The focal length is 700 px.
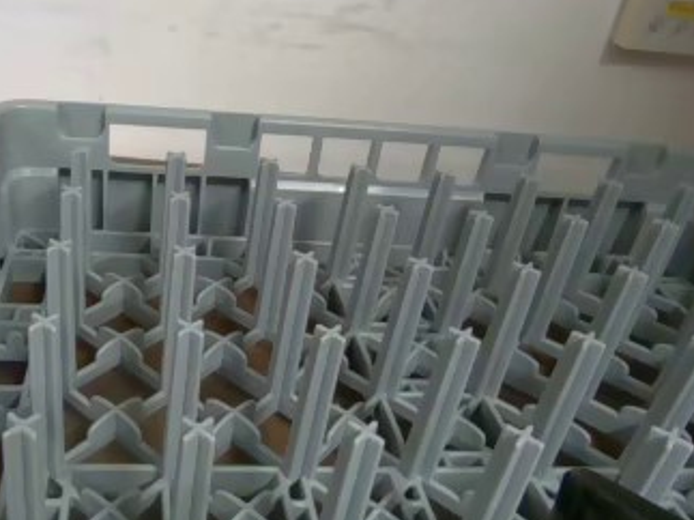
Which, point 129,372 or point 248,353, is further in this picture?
point 248,353

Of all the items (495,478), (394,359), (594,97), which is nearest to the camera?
(495,478)

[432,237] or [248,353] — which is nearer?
[248,353]

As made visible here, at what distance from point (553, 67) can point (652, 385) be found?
0.313 meters

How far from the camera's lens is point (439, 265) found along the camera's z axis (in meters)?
0.478

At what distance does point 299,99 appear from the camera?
60.6cm

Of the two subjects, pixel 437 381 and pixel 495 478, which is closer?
pixel 495 478

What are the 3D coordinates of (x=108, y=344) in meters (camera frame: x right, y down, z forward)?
(-0.120, 0.043, 0.337)

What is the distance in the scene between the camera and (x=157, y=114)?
43.2 cm

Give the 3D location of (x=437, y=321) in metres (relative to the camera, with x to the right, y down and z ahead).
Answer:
(0.051, 0.036, 0.428)

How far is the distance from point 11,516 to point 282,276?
220mm

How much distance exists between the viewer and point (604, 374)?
1.402ft

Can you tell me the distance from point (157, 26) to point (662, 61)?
435mm

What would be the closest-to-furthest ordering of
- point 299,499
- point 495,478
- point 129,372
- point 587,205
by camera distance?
point 495,478
point 299,499
point 129,372
point 587,205

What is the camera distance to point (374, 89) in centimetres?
61.5

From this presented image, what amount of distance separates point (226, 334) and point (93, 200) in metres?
0.129

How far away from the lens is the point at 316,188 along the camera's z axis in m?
0.463

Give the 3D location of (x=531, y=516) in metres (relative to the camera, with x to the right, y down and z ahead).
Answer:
(0.078, 0.111, 0.323)

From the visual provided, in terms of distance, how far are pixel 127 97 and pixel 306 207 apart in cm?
22.0

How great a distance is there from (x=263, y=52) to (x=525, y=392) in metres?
0.342

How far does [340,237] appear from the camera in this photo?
1.463 ft

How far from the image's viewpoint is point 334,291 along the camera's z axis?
1.468 feet

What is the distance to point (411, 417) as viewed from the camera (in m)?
0.358
